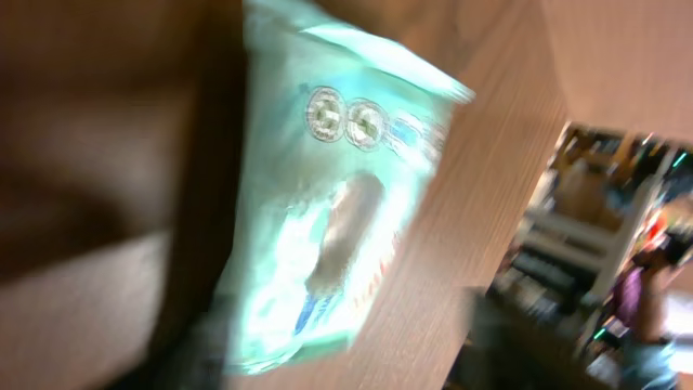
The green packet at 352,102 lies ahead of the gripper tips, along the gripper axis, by 41 mm.
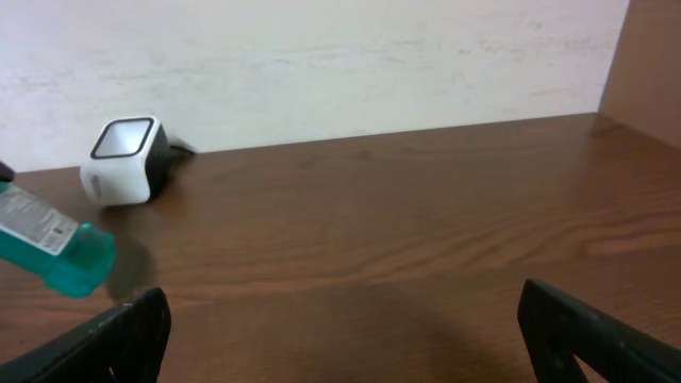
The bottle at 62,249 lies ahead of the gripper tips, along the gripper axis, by 141 mm.
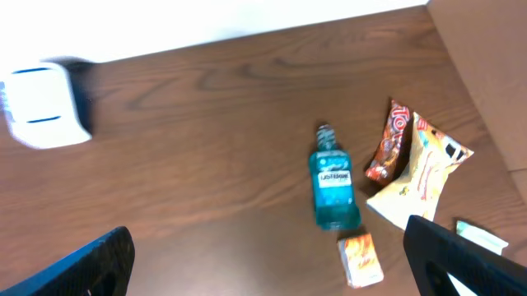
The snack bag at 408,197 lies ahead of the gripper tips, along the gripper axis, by 292 mm.
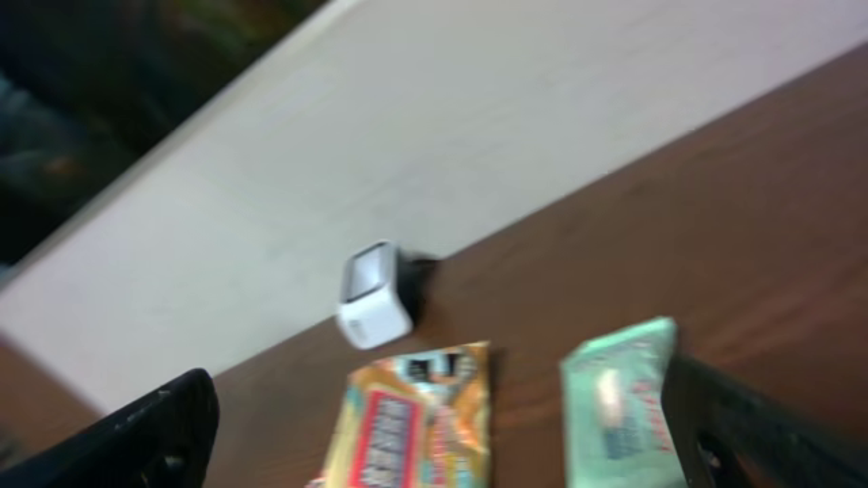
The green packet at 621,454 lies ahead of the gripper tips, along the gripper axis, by 96 mm.
